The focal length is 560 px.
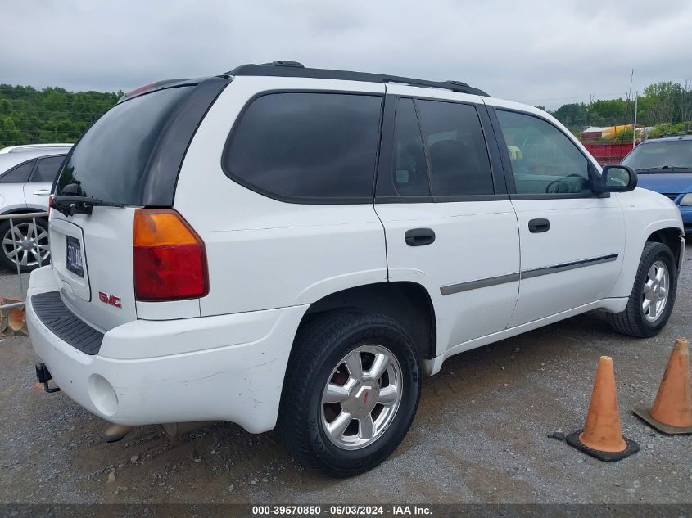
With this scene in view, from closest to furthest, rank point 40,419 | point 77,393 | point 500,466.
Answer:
point 77,393
point 500,466
point 40,419

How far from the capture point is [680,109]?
3834cm

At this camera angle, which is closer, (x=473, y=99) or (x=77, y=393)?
(x=77, y=393)

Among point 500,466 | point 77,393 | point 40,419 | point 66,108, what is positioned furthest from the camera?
point 66,108

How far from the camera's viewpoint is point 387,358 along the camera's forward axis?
2.72 metres

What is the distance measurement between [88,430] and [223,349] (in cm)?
159

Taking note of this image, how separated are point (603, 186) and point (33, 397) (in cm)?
402

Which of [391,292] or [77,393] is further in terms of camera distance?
[391,292]

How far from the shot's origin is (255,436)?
3102 millimetres

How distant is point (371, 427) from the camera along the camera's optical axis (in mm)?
2713

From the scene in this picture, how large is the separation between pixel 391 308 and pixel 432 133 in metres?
0.96

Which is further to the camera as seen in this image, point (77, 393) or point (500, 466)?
point (500, 466)

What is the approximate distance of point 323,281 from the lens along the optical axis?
2381 mm

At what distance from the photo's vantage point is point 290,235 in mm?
2297

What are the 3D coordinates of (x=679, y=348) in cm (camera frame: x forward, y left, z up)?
(306, -181, -49)

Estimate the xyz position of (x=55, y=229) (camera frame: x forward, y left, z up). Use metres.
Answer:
(2.89, 1.49, 0.15)

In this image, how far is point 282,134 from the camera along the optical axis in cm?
242

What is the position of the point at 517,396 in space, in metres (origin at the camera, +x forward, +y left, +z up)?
(3.58, -1.09, -0.88)

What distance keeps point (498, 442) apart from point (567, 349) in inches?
66.7

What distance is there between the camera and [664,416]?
123 inches

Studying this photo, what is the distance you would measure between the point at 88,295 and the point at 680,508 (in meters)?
2.71

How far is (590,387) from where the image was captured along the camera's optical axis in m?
3.68

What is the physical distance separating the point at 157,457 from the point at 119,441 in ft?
0.98
